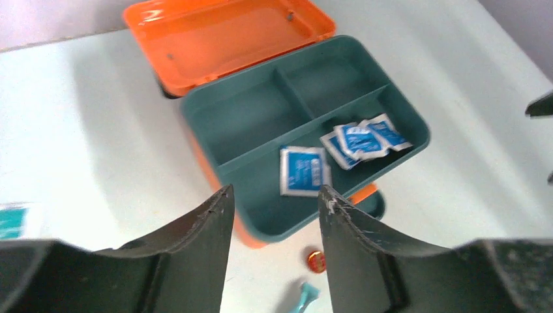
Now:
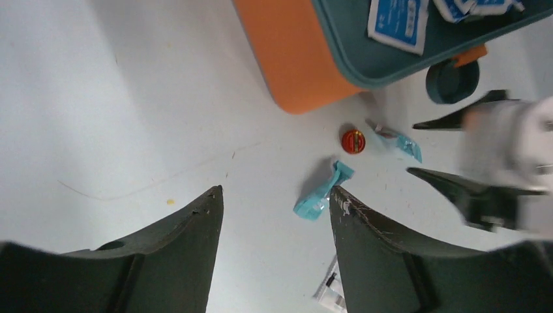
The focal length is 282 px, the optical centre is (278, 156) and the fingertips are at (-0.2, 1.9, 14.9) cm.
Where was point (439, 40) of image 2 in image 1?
[343, 183]
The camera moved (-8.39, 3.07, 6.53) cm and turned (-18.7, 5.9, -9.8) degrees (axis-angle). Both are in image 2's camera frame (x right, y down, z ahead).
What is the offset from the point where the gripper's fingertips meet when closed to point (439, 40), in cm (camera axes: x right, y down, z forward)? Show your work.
Match in image 1: (343, 183)
Lens distortion: small
Corrected for the turn = (343, 183) rotated by (18.7, -5.9, 9.8) degrees = (316, 99)
Shift in x = 316 - 439 = -123 px
Pixels from centre = 316 - 278 = 38 px
Depth = (focal length * move right - pixels from centre * move ahead) / shift = (282 * (-8.39) - 38 * 6.53) / (-123) = (-2365.98 - 248.14) / (-123) = -2614.12 / (-123) = 21.3 cm
Right of the camera ~ 12.4 cm
Down from the camera ~ -8.9 cm
From the fingertips = (right, down, depth) - fingertips = (12.4, -8.9, 21.3) - (-0.2, 1.9, 14.9) = (12.6, -10.8, 6.4) cm
Would closing now pinch that exact spot? no
